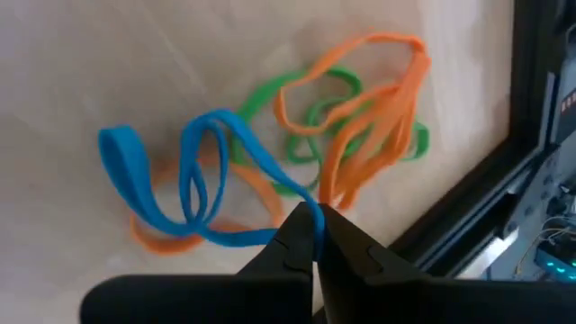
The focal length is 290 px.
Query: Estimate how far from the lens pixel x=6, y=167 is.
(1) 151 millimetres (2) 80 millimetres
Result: (2) 80 millimetres
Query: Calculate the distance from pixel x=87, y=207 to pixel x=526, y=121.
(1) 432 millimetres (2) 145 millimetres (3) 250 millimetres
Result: (3) 250 millimetres
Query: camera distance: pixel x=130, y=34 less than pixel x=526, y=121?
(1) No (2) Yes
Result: (2) Yes
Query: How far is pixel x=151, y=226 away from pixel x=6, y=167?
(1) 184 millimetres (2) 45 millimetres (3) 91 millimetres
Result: (2) 45 millimetres
